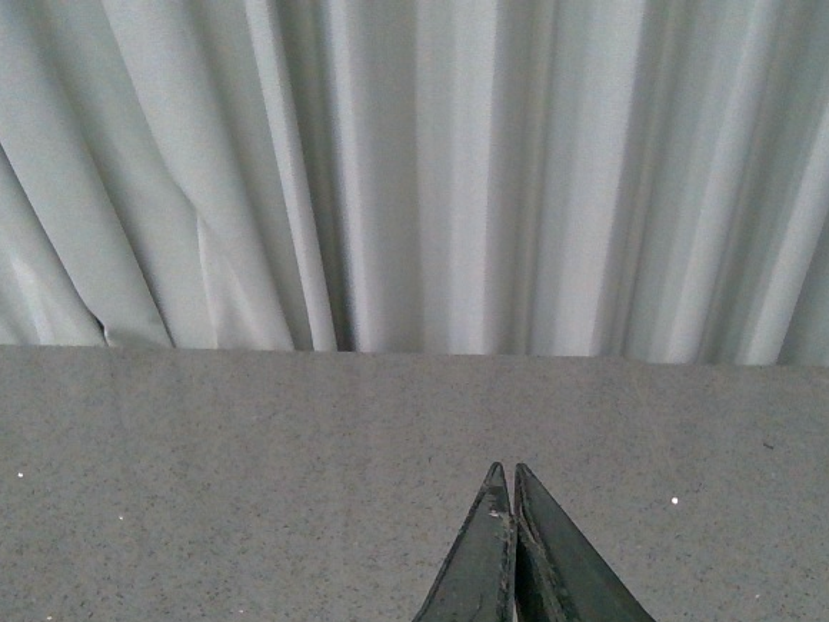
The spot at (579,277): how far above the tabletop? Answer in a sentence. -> Its height is 0.096 metres.
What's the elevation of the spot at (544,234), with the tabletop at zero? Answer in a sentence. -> It's 0.137 metres up.
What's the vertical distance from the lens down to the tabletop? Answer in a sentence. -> It's 0.355 metres up.
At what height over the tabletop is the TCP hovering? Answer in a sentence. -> The tips are 0.285 metres up.
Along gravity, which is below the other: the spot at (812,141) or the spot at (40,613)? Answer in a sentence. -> The spot at (40,613) is lower.
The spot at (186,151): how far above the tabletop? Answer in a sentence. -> Its height is 0.242 metres.
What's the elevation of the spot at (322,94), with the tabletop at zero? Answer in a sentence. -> It's 0.288 metres up.
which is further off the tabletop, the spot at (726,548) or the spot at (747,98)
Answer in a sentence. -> It's the spot at (747,98).
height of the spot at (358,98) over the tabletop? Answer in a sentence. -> Its height is 0.288 metres.
